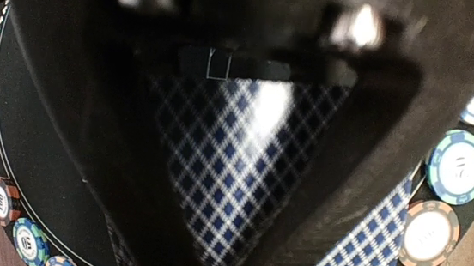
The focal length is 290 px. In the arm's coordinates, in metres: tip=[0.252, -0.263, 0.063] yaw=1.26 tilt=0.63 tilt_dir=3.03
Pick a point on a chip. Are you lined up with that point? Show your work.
Chip: at (432, 228)
Spot straight below the gripper: (284, 221)
Gap right in the picture ≈ 0.081 m
Gap up in the picture ≈ -0.008 m
Picture right, in the arm's axes = (cos(yaw), sin(yaw)) = (cos(1.26), sin(1.26)) = (0.306, 0.952)
Picture up, in the arm's axes = (-sin(yaw), cos(yaw)) = (-0.952, 0.306)
Move = gap right * picture right + gap up * picture up = 0.081 * (0.306, 0.952) + (-0.008) * (-0.952, 0.306) = (0.032, 0.075) m
New position = tip + move = (0.252, -0.263) + (0.032, 0.075) = (0.284, -0.188) m
Distance to move = sqrt(0.032^2 + 0.075^2) = 0.082 m
Lined up (within 0.02 m)? 0.082 >= 0.02, so no
